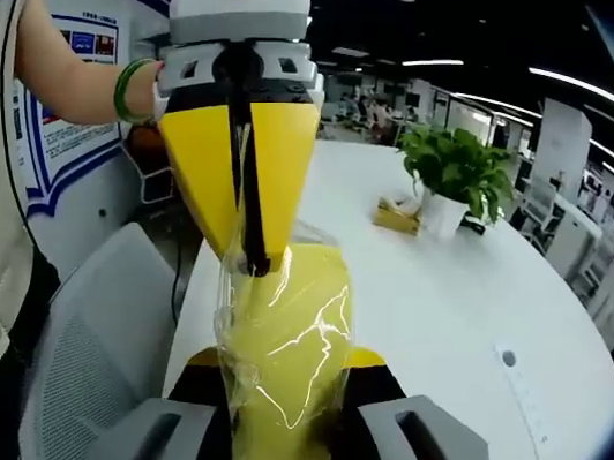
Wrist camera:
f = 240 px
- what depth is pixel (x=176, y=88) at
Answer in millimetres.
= 76
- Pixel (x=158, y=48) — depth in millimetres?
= 1769
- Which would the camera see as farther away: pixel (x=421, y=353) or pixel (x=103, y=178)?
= pixel (x=103, y=178)
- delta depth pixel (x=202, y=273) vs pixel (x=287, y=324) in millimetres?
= 388
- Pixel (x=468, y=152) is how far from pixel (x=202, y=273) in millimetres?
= 691
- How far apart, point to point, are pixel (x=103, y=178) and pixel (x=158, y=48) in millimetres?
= 1642
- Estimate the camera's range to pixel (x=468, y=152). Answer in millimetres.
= 504
